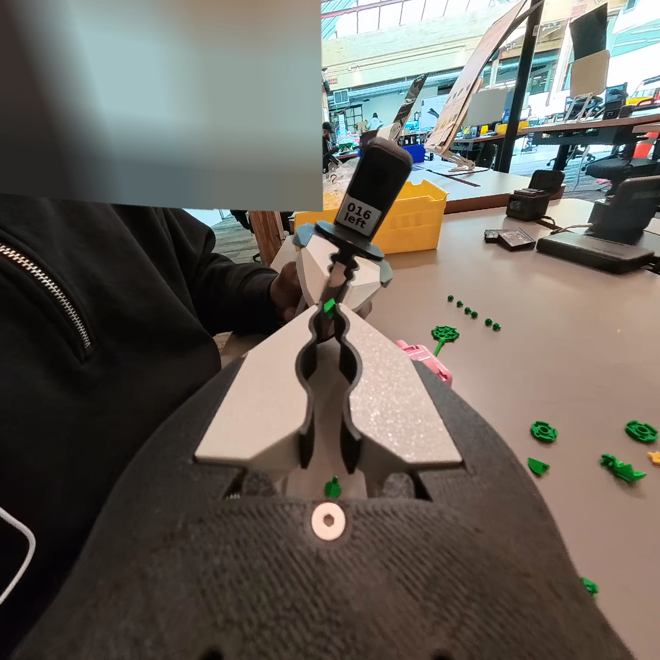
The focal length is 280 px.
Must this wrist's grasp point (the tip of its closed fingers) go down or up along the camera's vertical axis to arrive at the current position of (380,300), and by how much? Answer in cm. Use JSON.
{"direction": "up", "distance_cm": 2.9}

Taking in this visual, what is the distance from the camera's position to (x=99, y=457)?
0.615ft

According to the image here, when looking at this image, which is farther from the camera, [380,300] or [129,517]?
[380,300]

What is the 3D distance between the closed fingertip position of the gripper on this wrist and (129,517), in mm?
118

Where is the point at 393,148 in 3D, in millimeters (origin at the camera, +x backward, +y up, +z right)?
(-228, 150, 53)

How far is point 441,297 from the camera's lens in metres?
0.40

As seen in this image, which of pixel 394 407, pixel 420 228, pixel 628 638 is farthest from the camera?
pixel 420 228

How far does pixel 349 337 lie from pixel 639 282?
472mm

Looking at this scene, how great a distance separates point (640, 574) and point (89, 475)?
0.32m

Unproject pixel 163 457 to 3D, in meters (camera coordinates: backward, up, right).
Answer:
(-0.064, -0.030, -0.038)

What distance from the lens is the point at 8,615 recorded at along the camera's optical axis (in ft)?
0.46

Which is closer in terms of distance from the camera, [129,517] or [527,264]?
[129,517]

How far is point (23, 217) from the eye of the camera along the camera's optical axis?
0.18 metres

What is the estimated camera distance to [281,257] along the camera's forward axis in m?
0.64

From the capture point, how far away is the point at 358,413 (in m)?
0.07

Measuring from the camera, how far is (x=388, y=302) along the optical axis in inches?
15.94

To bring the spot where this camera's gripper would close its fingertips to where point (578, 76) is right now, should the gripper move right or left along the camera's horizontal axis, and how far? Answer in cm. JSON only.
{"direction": "right", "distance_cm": 176.0}

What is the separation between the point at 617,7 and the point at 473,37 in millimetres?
1971

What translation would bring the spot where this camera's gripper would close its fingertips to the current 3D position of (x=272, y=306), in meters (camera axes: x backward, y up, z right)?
(-0.178, 0.014, -0.069)

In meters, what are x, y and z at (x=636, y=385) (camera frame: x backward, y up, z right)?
(-0.232, -0.047, 0.257)

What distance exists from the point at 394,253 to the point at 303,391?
1.732 ft

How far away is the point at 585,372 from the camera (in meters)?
0.25

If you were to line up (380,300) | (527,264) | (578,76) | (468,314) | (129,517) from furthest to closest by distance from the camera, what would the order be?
(578,76), (527,264), (380,300), (468,314), (129,517)

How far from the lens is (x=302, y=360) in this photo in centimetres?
9.6

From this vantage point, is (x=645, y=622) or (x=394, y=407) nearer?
(x=394, y=407)

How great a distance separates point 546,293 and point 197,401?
0.44m

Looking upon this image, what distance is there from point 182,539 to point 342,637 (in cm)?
2.9
